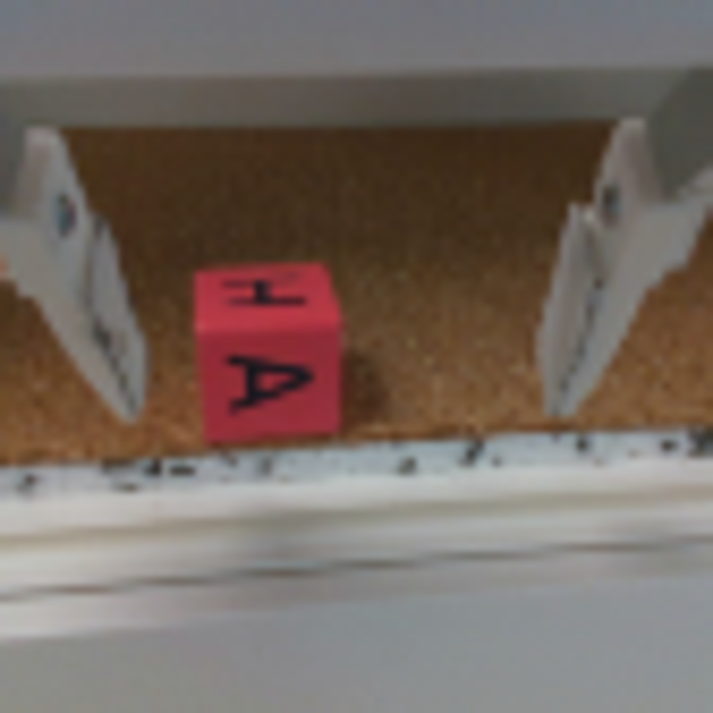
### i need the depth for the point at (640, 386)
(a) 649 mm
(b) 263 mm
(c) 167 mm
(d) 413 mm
(b) 263 mm

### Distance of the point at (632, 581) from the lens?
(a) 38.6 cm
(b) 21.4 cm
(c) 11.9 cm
(b) 21.4 cm

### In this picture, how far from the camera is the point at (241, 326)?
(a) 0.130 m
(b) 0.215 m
(b) 0.215 m

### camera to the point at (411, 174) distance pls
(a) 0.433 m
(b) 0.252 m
(a) 0.433 m

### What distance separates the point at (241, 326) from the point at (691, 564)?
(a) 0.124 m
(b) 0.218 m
(a) 0.124 m

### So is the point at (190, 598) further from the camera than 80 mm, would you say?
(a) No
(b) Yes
(b) Yes

